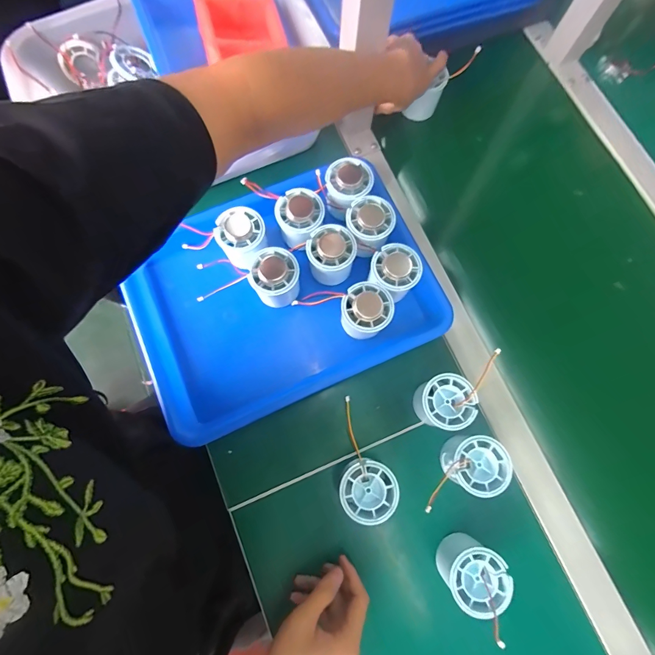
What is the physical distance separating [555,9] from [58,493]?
83.5cm

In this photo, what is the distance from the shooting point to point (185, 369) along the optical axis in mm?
424

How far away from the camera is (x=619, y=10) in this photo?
0.51 metres

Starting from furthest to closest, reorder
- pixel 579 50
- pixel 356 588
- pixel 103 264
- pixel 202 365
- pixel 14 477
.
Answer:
pixel 579 50 > pixel 202 365 > pixel 356 588 > pixel 103 264 > pixel 14 477

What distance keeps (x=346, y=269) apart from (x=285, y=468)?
0.24 metres

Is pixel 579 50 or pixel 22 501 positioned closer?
pixel 22 501

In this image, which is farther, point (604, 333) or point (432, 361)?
point (604, 333)

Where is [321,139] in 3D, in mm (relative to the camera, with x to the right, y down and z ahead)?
(-9, -251, 479)

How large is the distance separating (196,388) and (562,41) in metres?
0.68

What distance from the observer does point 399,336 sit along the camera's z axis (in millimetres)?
413

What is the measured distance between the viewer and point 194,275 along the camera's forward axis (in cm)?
44.4

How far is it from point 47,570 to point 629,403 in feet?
3.13

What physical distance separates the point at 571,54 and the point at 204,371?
665 millimetres

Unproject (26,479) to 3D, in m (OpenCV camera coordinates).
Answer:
(-0.130, 0.066, 0.155)

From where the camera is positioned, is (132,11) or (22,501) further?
(132,11)

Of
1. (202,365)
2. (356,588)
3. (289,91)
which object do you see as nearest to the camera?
(289,91)

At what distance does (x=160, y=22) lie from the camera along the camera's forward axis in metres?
0.46

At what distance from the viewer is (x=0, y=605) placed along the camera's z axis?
141 millimetres

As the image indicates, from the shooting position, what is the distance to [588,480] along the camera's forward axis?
0.77 metres

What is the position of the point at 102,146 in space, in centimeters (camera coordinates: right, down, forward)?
(-10.5, -8.4, 16.7)

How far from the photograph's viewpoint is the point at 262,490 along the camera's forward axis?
387 millimetres

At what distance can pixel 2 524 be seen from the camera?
0.15m

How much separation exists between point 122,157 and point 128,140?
1.1 centimetres
